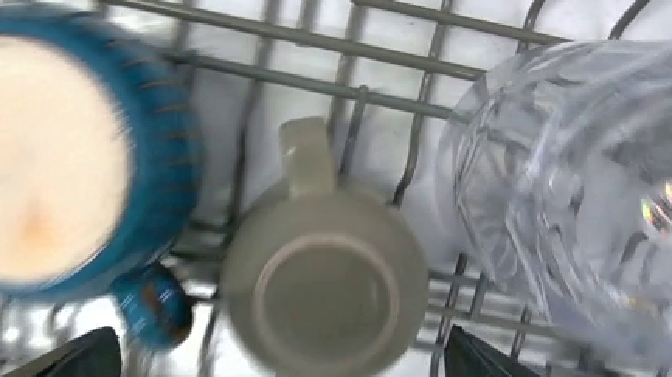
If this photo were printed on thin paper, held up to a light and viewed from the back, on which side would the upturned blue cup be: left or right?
right
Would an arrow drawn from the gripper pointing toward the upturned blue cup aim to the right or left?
left
